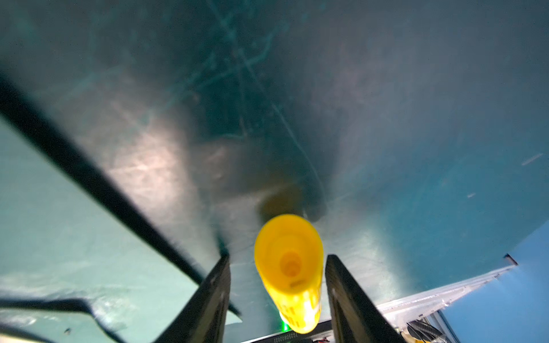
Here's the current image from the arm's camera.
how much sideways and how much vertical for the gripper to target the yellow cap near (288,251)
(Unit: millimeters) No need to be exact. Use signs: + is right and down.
1, -24
